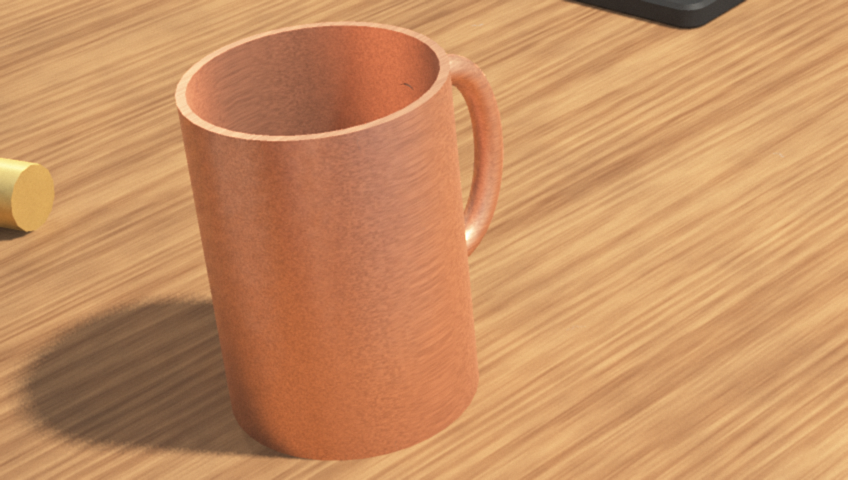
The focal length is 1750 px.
The range from the camera to the mug at (341, 231) is 50.4 centimetres.
The surface at (630, 23) has a depth from the camera of 81.2 centimetres.
The real-world distance between the mug at (341, 231) and the surface at (507, 180) is approximately 19.7 centimetres.
Measured from the camera, the surface at (57, 337) is 62.3 centimetres away.
The surface at (220, 279) lies at roughly 53.2 centimetres from the camera.
Of the two, the surface at (507, 180) and the surface at (213, 128), the farther is the surface at (507, 180).
In camera coordinates, the surface at (294, 49) has a depth of 56.0 centimetres.
